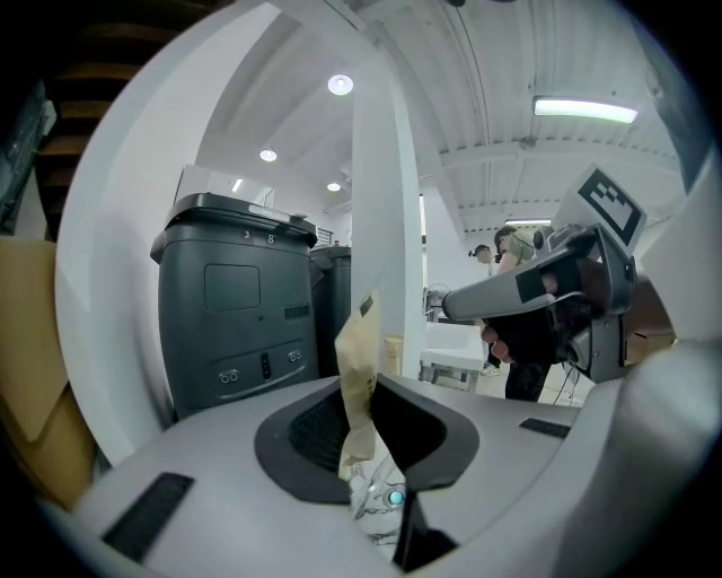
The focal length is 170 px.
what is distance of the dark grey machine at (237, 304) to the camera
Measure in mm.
411 mm
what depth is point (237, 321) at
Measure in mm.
410 mm
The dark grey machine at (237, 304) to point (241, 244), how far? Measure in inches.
7 in
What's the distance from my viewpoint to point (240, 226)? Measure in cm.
41 cm
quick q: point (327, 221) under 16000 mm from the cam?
yes
